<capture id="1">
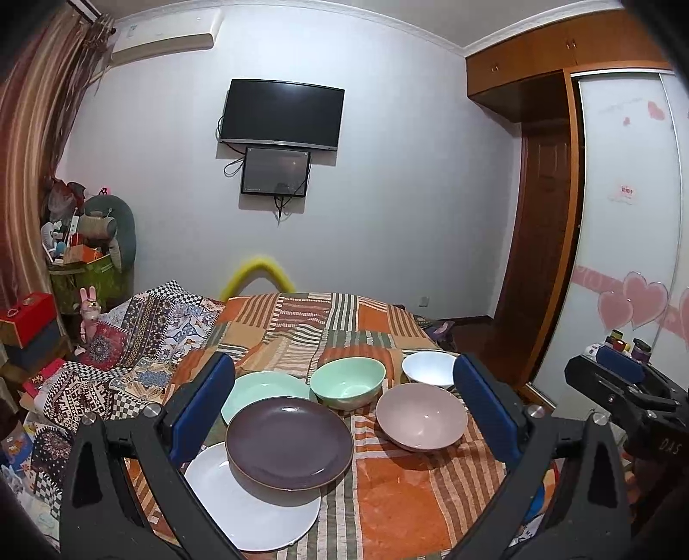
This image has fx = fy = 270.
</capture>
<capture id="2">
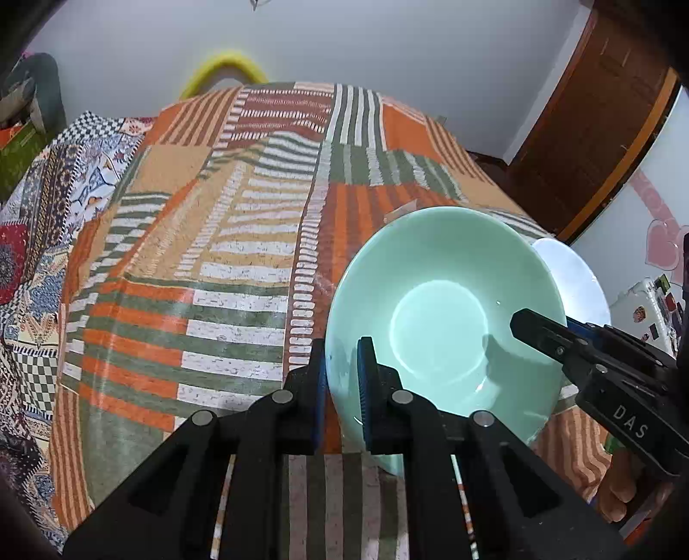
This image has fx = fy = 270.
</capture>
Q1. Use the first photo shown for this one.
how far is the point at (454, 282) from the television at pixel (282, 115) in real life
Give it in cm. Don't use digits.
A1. One hundred eighty centimetres

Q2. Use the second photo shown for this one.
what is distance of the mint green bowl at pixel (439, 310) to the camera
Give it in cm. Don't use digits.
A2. Fifteen centimetres

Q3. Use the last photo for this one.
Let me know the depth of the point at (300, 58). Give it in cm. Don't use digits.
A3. Eighty-seven centimetres

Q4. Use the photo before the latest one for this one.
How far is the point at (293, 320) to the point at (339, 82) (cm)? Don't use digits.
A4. One hundred fifty-two centimetres

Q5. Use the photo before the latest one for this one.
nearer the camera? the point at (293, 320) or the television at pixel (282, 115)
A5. The point at (293, 320)

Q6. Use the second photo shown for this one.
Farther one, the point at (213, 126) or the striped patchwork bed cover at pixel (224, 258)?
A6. The point at (213, 126)

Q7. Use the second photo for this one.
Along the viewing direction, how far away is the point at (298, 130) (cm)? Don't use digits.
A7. Thirty-six centimetres

